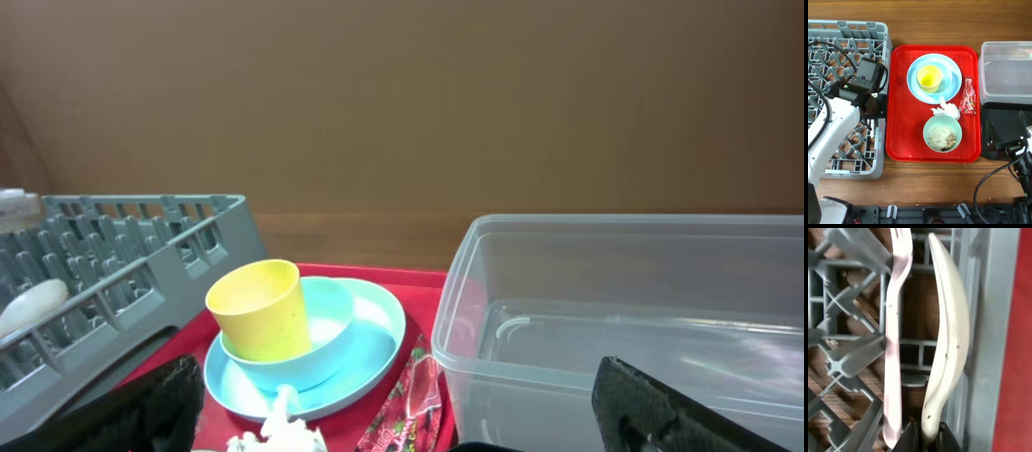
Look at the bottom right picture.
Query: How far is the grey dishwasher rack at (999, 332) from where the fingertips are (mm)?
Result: 51 mm
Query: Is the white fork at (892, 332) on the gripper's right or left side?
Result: left
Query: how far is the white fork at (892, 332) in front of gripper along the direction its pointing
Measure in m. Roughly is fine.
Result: 0.06 m
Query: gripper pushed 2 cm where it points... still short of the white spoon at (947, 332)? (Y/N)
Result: N
